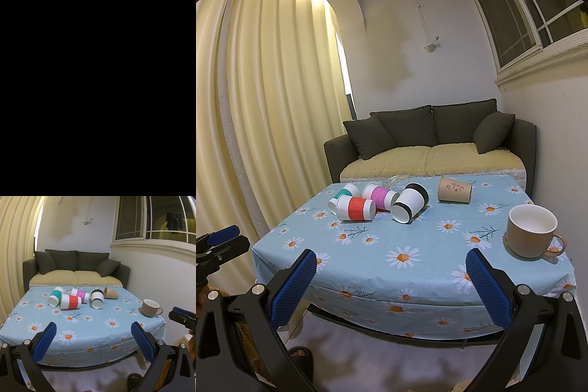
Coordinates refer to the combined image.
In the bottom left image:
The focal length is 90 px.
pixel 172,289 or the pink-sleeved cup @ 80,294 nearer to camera pink-sleeved cup @ 80,294
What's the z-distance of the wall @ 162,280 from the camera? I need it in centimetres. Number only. 71.3
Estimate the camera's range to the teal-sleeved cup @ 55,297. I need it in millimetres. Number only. 401
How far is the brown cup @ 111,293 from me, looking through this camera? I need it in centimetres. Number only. 55.8
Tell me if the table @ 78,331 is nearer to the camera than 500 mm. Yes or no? yes
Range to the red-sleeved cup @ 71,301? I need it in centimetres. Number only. 39.1
